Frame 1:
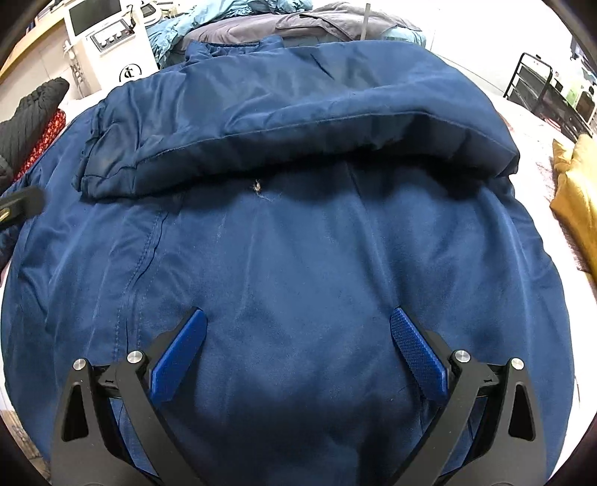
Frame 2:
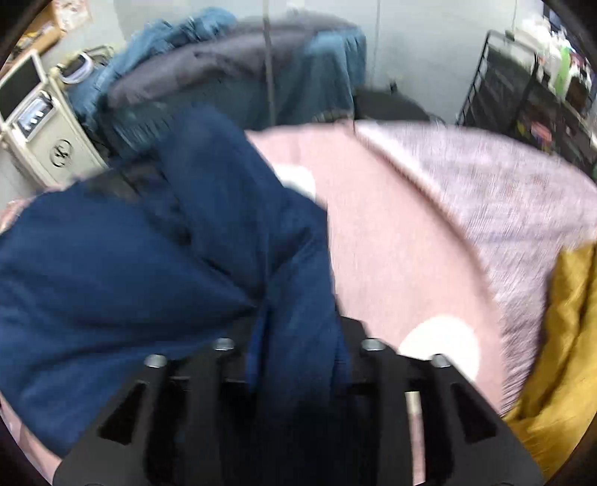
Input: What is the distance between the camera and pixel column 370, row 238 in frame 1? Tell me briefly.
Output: Roughly 12.0 cm from the viewpoint.
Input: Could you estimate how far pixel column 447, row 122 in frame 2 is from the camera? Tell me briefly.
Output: Maybe 87.3 cm.
